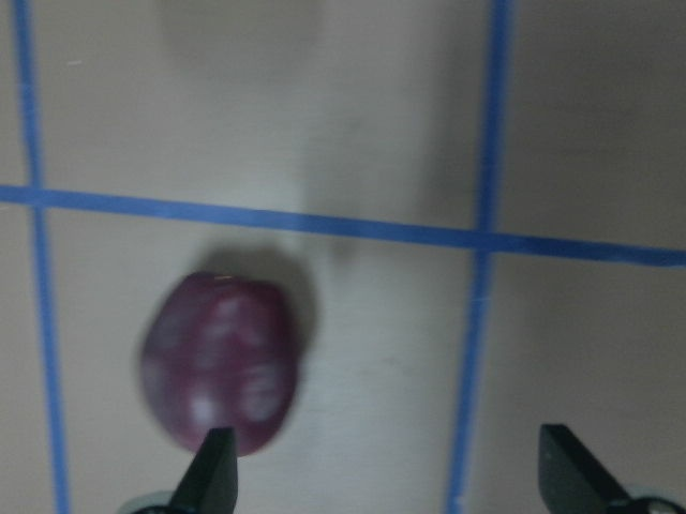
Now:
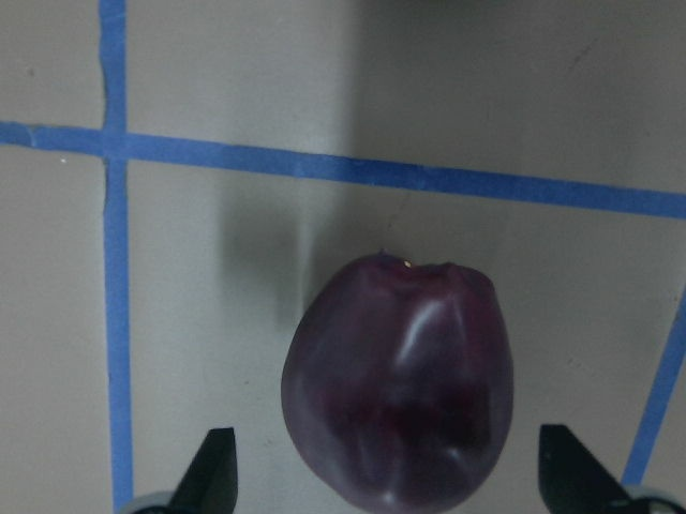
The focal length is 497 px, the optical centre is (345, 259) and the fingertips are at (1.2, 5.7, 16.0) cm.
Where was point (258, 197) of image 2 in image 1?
[139, 233]
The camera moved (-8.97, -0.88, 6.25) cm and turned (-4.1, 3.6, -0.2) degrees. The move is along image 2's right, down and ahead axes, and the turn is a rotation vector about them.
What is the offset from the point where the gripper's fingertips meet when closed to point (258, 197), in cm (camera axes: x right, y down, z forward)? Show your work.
In image 1: (139, 233)
Lens distortion: small
Without the rotation = (139, 233) rotated by (4.1, -3.6, 0.2) degrees = (100, 195)
Disparity in x = 100 − 258 = -158 px
Pixels from centre = 100 − 345 = -245 px
Depth = (focal length × move right − pixels from centre × move ahead) / disparity = (497 × (-8.97) − (-245) × 6.25) / (-158) = (-4458.09 − (-1531.25)) / (-158) = -2926.84 / (-158) = 18.5 cm
Right of the camera = (x − centre x) × depth / focal length = (258 − 345) × 18.5 / 497 = -3.2 cm
Down from the camera = (y − centre y) × depth / focal length = (197 − 259) × 18.5 / 497 = -2.3 cm
Offset = (right, down, depth) − fingertips = (-3.2, -2.3, 18.5) − (1.2, 5.7, 16.0) = (-4.4, -8.0, 2.5) cm
Between the fingers? no
